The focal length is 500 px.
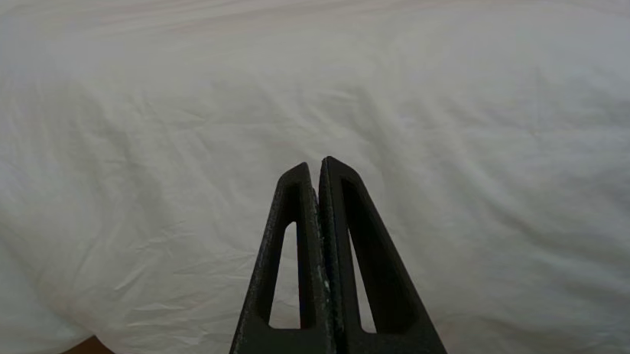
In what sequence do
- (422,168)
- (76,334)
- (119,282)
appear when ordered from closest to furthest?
(422,168) < (119,282) < (76,334)

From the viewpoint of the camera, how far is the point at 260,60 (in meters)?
0.609

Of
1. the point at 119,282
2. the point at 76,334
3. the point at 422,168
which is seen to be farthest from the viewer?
the point at 76,334

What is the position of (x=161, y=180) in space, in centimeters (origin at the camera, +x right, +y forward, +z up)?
(-18.7, 59.3, -0.4)

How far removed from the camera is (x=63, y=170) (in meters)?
0.607

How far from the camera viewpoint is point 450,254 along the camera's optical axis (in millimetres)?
568

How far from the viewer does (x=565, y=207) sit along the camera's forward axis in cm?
55.0

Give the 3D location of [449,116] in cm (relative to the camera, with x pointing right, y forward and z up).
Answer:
(14.7, 56.6, 6.6)

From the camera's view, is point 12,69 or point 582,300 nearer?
point 582,300

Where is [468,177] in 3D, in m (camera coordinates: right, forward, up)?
(0.166, 0.558, -0.002)

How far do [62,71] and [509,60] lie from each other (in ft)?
1.795

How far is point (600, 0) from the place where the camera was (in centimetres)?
68.8

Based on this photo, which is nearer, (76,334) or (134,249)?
(134,249)

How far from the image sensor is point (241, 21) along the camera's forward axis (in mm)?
698

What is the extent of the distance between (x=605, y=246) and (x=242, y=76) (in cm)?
44.6

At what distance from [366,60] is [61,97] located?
386 mm

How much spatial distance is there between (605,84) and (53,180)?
646 millimetres

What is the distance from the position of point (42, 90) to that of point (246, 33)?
27.6cm

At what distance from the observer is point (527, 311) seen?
0.582m

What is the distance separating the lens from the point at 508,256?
564 mm

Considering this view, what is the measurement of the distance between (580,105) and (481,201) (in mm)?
143

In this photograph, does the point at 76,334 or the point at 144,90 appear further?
the point at 76,334

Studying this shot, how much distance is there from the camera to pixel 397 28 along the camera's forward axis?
63.6 cm
